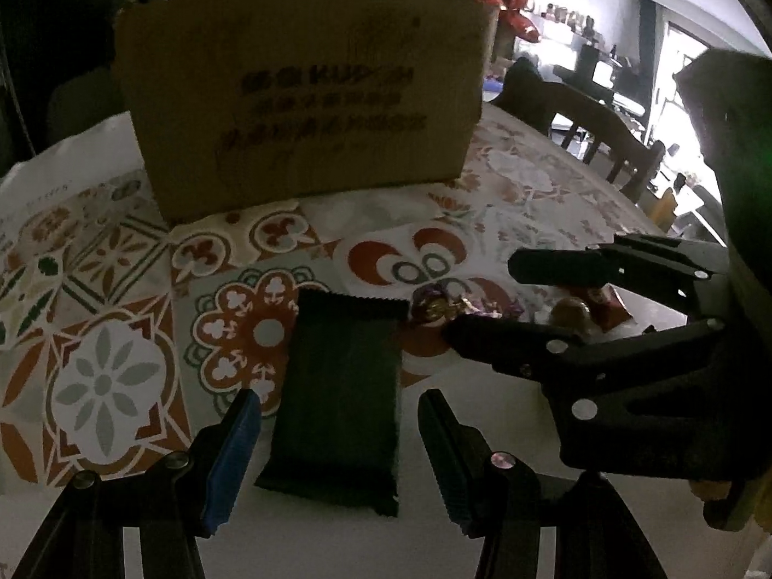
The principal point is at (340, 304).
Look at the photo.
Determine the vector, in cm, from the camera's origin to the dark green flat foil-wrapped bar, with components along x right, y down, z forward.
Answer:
(0.1, 3.3, 12.7)
